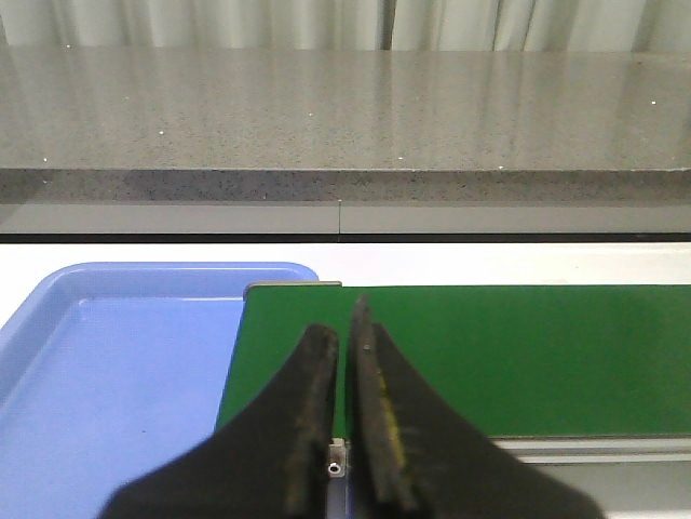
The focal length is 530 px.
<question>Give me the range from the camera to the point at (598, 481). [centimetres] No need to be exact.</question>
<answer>33 cm</answer>
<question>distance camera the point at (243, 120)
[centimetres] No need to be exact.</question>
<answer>72 cm</answer>
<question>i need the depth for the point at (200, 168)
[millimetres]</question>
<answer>574 mm</answer>
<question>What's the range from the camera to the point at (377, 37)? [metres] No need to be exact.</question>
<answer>1.09 m</answer>
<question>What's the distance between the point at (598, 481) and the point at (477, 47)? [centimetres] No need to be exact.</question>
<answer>95 cm</answer>
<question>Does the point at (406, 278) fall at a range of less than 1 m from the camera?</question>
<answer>yes</answer>
